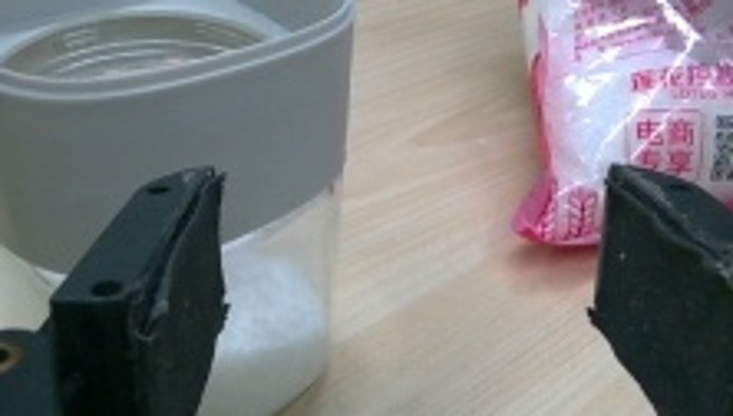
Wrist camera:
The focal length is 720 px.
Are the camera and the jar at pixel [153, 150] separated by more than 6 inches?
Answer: no
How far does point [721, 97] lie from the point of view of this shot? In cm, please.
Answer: around 24 centimeters
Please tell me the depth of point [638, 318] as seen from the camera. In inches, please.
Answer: around 4 inches
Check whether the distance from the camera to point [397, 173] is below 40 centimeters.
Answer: yes
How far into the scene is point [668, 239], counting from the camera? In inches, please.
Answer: around 3 inches
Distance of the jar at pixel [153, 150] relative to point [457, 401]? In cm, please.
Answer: around 12 centimeters
